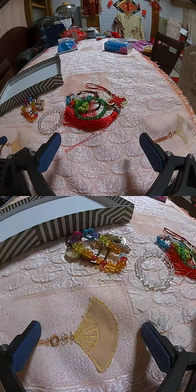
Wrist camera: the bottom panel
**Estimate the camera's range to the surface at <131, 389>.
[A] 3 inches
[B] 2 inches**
[A]

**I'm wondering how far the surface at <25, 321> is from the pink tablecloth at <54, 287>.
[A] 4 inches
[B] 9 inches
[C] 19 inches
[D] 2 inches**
[D]

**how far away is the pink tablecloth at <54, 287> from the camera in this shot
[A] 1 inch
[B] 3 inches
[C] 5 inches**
[C]

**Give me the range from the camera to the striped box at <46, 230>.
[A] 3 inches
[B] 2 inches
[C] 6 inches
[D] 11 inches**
[C]

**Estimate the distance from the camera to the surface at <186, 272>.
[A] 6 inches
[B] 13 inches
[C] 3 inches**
[A]

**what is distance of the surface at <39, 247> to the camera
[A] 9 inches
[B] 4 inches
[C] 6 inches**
[C]

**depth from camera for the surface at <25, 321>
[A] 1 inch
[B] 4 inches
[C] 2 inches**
[B]

